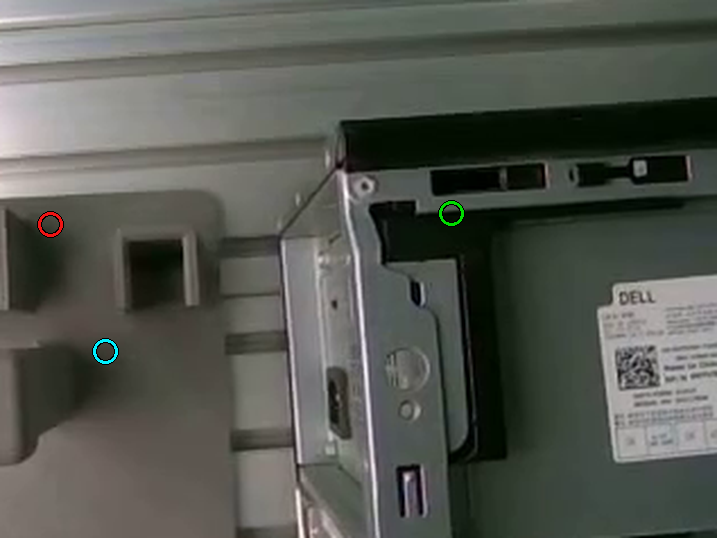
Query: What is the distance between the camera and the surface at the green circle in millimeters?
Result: 211 mm.
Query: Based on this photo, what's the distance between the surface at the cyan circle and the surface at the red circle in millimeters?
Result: 56 mm.
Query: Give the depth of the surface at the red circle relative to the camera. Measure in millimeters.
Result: 351 mm.
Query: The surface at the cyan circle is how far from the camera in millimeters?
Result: 352 mm.
